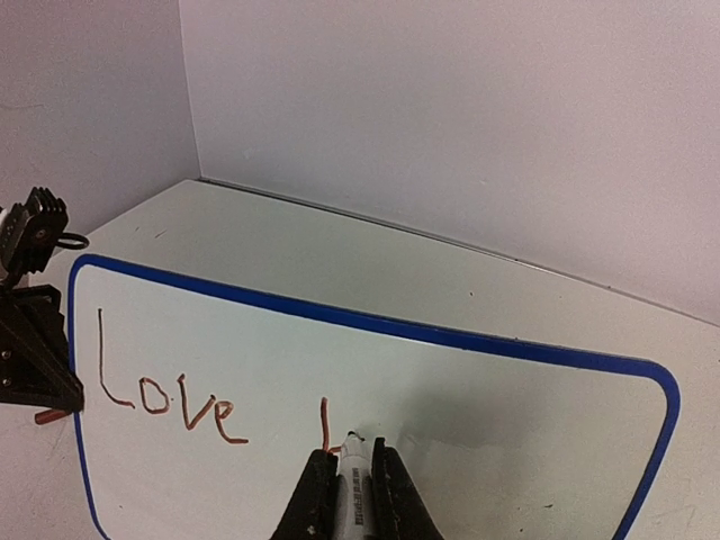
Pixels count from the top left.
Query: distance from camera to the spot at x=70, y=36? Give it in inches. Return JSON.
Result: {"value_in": 18.1}
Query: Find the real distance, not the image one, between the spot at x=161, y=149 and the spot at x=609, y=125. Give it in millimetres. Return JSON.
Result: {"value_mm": 814}
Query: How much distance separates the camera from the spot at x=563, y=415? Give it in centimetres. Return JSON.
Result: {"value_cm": 11.4}
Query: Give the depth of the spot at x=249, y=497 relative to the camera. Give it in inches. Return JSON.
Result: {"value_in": 6.0}
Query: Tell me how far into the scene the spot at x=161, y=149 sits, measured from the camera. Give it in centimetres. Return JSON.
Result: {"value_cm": 73.5}
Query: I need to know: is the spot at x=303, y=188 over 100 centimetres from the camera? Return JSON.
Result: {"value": false}
